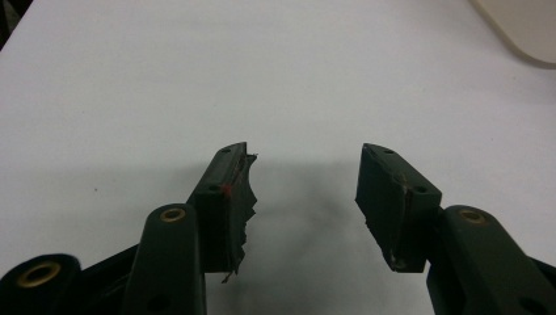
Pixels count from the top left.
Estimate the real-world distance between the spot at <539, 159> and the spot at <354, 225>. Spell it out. one hundred six millimetres
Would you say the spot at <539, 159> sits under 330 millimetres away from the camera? yes
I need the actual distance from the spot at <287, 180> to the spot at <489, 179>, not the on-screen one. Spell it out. ninety-five millimetres
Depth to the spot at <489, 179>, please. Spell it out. one hundred thirty-two millimetres
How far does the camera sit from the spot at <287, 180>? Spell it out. one hundred twenty-five millimetres
